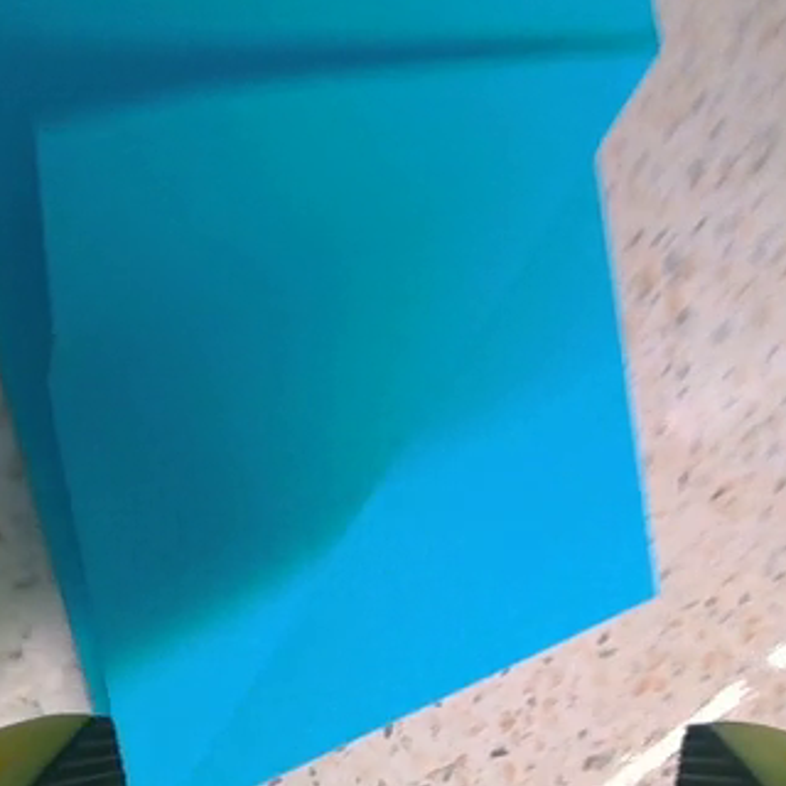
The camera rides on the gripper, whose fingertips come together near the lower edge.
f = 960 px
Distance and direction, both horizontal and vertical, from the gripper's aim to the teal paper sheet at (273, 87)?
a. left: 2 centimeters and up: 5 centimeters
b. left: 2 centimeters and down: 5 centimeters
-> a
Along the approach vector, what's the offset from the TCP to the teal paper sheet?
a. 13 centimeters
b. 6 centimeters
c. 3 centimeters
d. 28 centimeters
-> b
